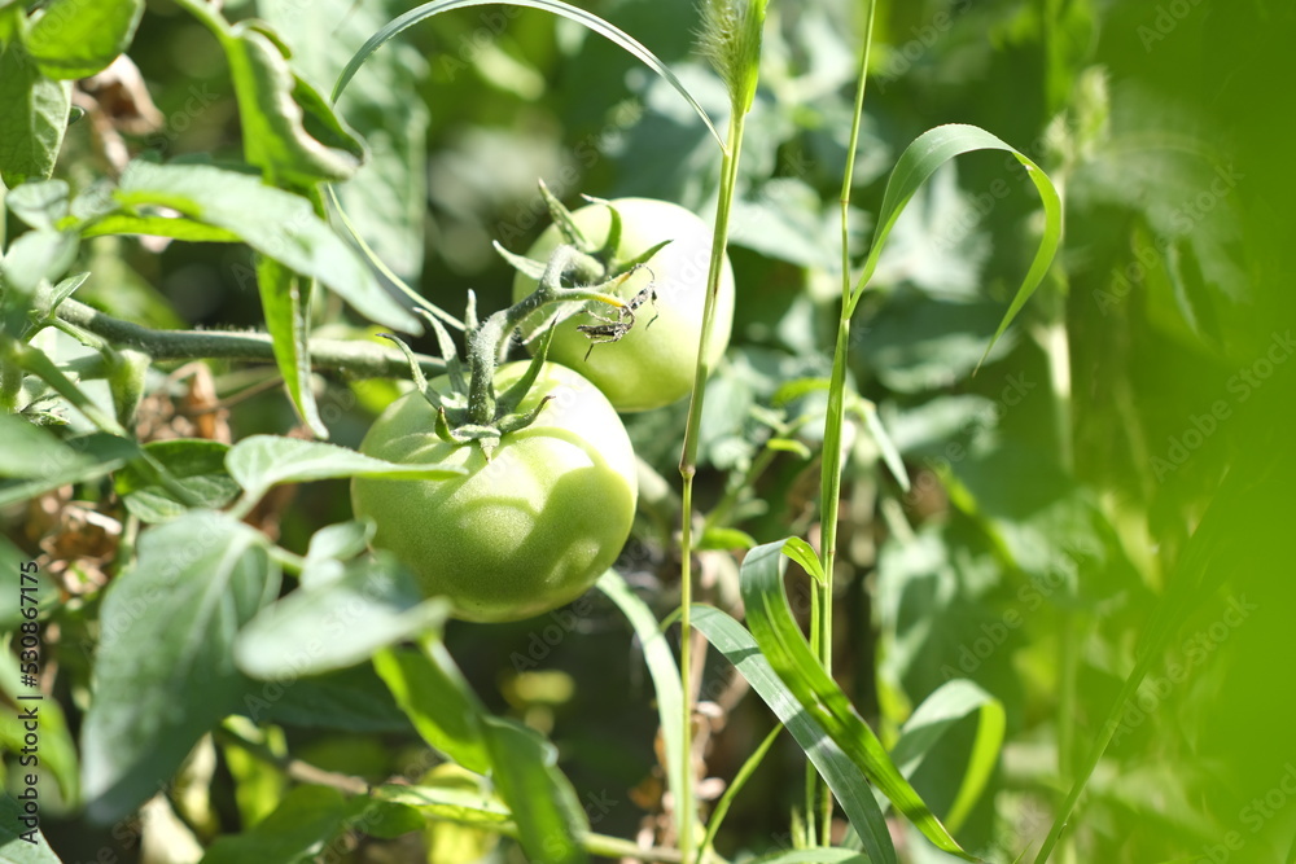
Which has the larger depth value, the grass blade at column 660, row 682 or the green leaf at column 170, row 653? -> the grass blade
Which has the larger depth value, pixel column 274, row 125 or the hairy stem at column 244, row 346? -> the hairy stem at column 244, row 346
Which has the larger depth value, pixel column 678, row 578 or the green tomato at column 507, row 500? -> pixel column 678, row 578
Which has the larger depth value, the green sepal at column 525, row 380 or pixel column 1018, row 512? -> pixel column 1018, row 512
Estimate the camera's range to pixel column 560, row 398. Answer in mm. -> 315 millimetres
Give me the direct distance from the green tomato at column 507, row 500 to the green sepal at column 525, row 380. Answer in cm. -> 2.7 centimetres
